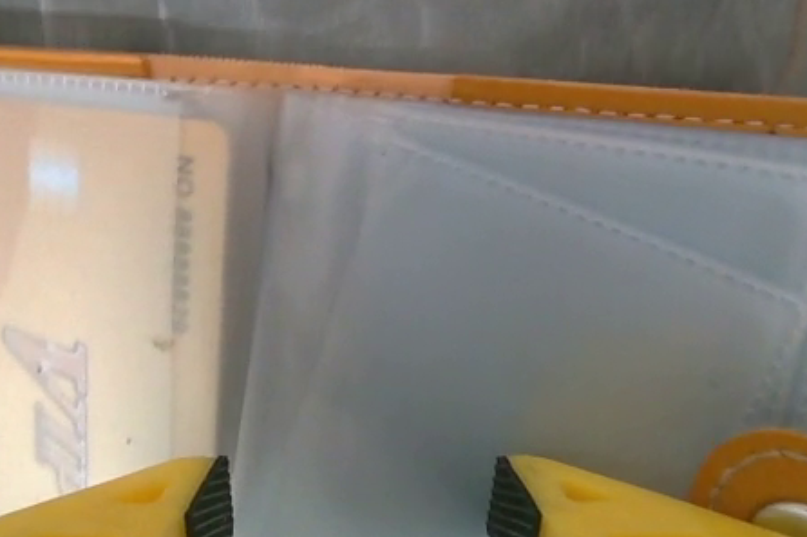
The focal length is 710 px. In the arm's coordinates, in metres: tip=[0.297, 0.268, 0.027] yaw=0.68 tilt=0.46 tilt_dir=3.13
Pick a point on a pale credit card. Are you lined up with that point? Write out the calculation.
Pale credit card: at (66, 226)
Going straight down, the gripper lands at: (380, 463)
Gap right in the picture ≈ -0.048 m
Gap up in the picture ≈ 0.033 m
Picture right, in the arm's axes = (cos(yaw), sin(yaw)) = (cos(0.68), sin(0.68)) = (0.778, 0.629)
Picture up, in the arm's axes = (-sin(yaw), cos(yaw)) = (-0.629, 0.778)
Move = gap right · picture right + gap up · picture up = -0.048 · (0.778, 0.629) + 0.033 · (-0.629, 0.778) = (-0.058, -0.005) m
Target = tip + move = (0.297, 0.268) + (-0.058, -0.005) = (0.239, 0.263) m
Length of the move = √((-0.058)² + (-0.005)²) = 0.058 m
Lined up (within 0.02 m)? 0.058 ≥ 0.02, so no
